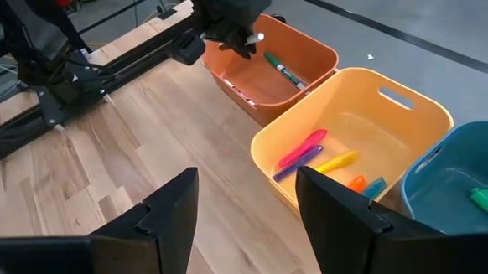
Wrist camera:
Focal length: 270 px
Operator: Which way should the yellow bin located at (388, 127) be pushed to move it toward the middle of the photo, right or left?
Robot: left
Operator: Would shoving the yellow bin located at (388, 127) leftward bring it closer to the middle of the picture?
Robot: yes
